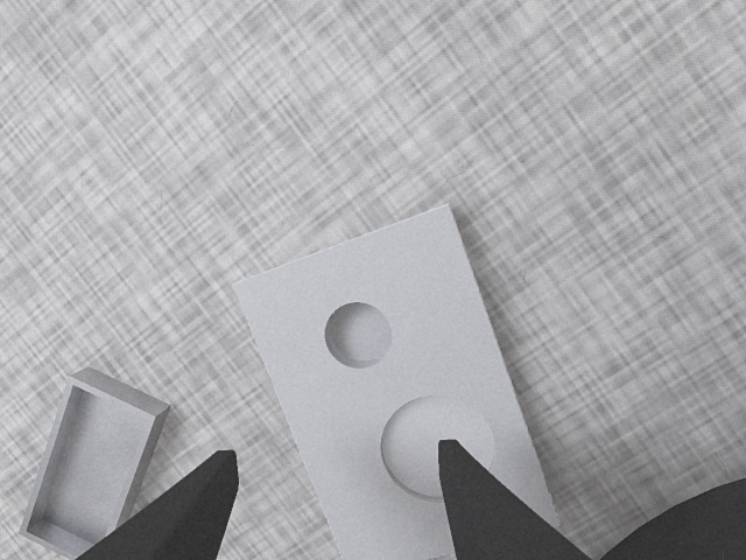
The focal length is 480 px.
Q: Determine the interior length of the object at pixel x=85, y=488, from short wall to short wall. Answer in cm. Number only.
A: 6.9
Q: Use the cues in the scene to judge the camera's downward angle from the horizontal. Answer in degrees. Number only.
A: 79
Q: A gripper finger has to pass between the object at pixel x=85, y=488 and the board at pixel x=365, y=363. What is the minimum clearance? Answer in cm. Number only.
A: 4.9
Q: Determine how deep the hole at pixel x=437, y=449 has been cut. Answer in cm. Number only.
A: 0.4
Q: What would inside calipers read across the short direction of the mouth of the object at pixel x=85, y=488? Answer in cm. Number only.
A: 3.1
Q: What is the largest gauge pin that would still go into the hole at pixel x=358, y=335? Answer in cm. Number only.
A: 2.3
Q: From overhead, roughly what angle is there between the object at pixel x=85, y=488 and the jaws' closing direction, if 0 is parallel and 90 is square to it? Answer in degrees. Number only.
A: 64
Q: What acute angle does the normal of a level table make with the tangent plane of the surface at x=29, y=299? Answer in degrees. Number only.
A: 90
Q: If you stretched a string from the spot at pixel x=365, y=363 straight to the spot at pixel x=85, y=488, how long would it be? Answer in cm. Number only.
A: 13.1
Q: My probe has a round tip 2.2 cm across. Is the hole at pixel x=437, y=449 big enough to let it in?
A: Yes.
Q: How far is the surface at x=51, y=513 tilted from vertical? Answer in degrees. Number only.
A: 90
